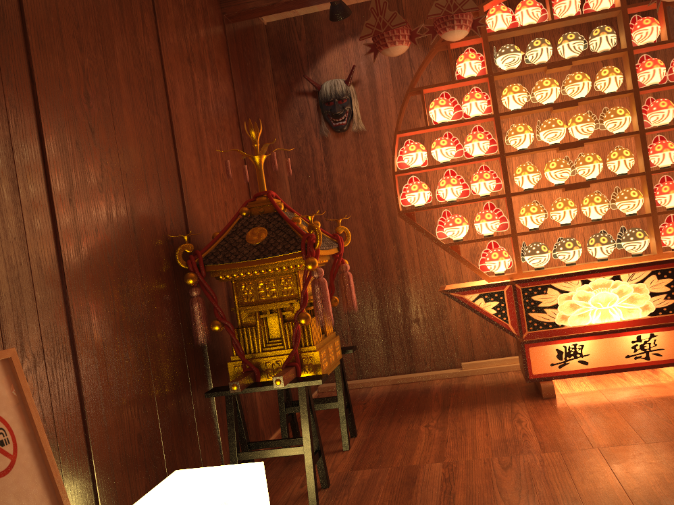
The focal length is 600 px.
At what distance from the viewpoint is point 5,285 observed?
1.53 m

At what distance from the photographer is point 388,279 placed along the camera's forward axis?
3985mm

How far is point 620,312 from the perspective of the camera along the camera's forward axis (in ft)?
9.76

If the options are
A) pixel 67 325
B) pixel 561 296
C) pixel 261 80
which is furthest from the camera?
pixel 261 80

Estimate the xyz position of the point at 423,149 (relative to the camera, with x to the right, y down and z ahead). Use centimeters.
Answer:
(48, -58, 331)

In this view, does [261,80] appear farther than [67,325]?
Yes

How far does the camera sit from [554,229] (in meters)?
3.16

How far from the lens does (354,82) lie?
13.1 ft

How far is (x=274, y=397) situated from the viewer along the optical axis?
323cm

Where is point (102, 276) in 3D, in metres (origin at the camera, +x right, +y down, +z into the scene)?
(-0.73, 0.07, 1.92)

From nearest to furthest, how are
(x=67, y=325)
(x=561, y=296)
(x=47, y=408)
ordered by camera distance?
(x=47, y=408)
(x=67, y=325)
(x=561, y=296)

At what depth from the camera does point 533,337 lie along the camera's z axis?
307 cm

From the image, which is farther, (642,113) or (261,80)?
(261,80)

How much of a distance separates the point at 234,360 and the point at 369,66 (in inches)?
92.9

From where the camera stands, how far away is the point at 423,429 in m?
2.85

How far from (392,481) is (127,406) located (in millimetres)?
1013

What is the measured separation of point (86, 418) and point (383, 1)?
2.35 meters

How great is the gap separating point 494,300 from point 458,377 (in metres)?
0.86

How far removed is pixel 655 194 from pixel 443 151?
1.18 meters

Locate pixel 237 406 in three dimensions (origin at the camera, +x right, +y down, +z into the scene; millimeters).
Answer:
(-381, 593, 2323)

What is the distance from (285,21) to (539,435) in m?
3.09

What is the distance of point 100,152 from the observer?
2008 mm
